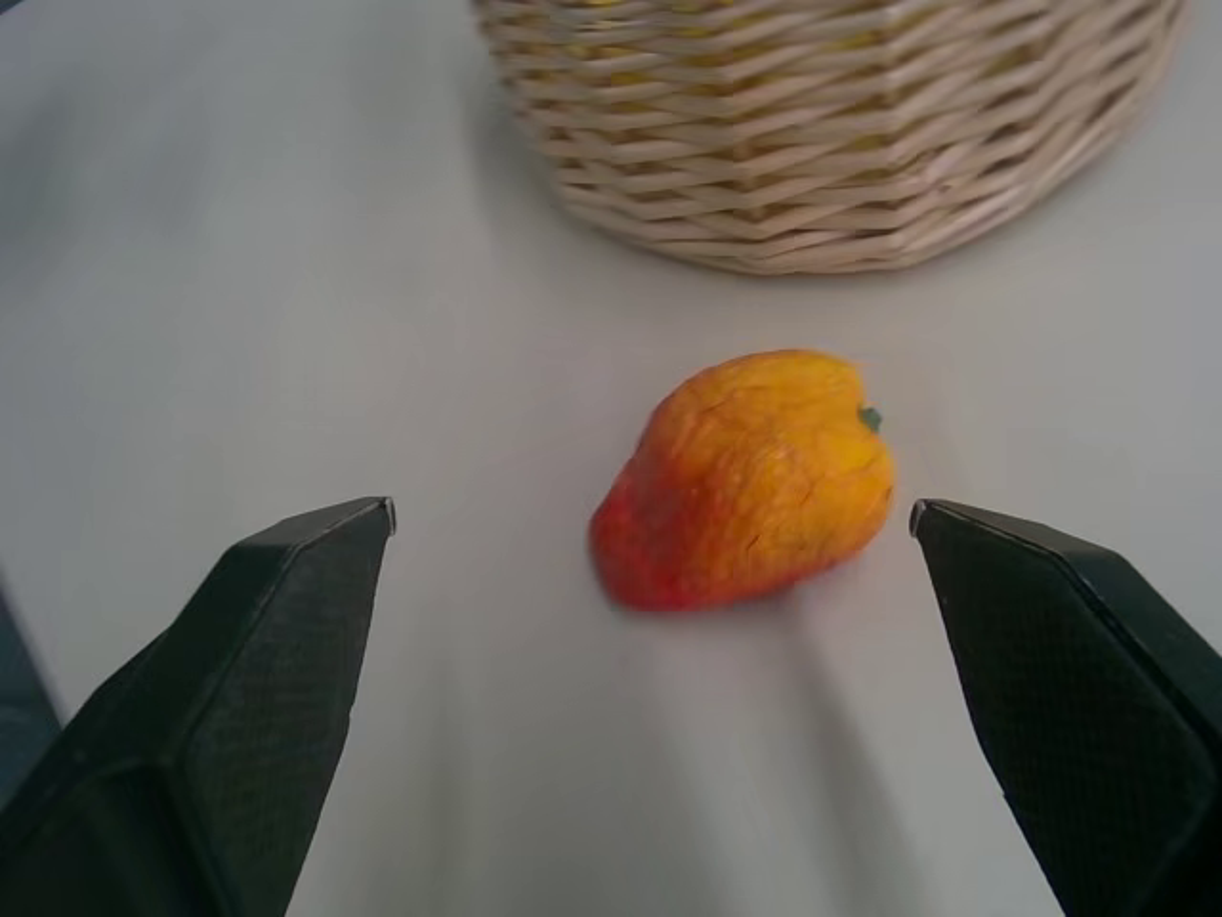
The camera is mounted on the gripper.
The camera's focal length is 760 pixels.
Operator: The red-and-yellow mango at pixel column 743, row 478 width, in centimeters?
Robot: 6.6 cm
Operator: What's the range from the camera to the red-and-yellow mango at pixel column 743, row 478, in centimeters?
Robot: 14.6 cm
